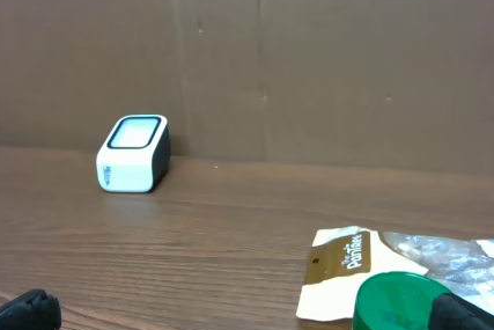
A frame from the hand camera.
> More than 20 cm wide: is that true of the white barcode scanner? (yes/no)
no
> Which of these two is further from the camera: the white barcode scanner, the green lid?
the white barcode scanner
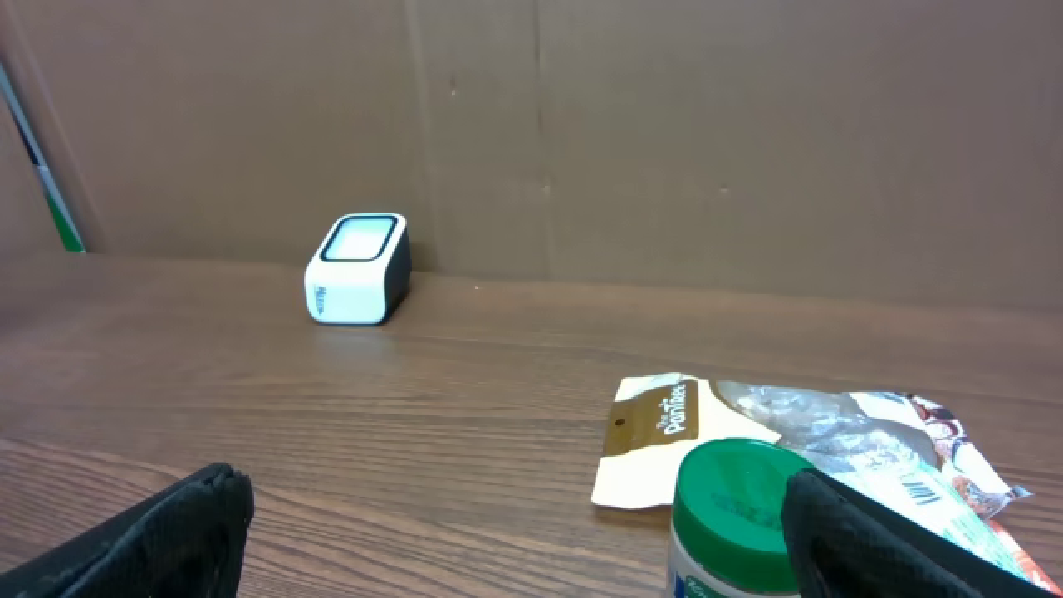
> Which of these two is further from the camera: the white barcode scanner, the green lid?
the white barcode scanner
